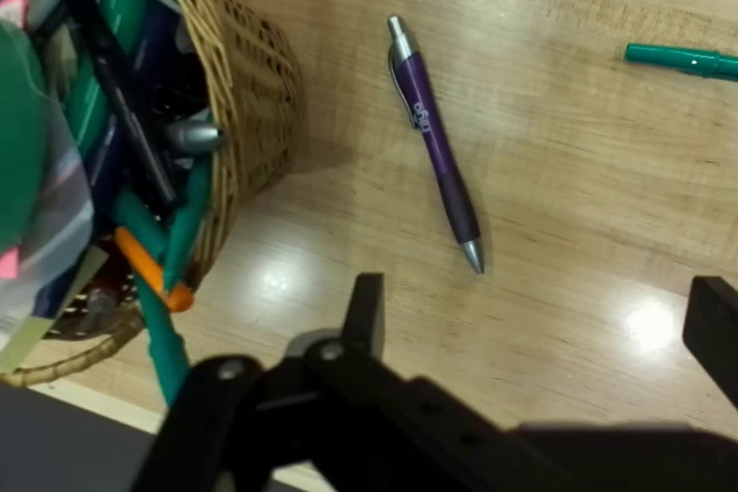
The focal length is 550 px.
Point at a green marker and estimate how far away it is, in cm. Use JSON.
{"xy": [708, 64], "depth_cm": 25.3}
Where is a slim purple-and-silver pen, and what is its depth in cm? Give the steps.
Pixel: (408, 72)
Opposite edges: (389, 17), (476, 272)
Size in the image = √((476 - 389)² + (272 - 17)²) = 269 px
Real size ≈ 13.6 cm
Distance = focal length × real size / size in the image = 550 × 13.6 / 269 = 27.8 cm
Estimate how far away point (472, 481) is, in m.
0.075
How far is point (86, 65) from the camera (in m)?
0.183
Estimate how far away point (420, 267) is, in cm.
31.1
